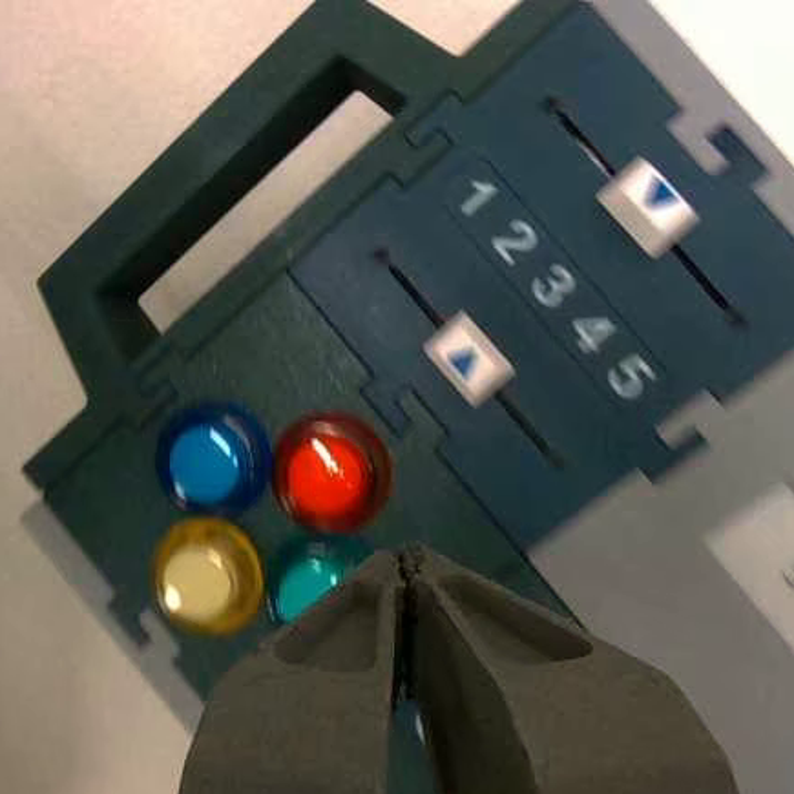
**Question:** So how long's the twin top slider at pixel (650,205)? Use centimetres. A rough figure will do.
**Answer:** 2

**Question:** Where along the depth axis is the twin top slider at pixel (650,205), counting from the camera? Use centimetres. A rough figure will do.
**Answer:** 18

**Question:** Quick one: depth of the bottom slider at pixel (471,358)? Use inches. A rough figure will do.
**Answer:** 8

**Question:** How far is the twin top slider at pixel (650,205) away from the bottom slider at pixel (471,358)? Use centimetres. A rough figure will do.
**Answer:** 5

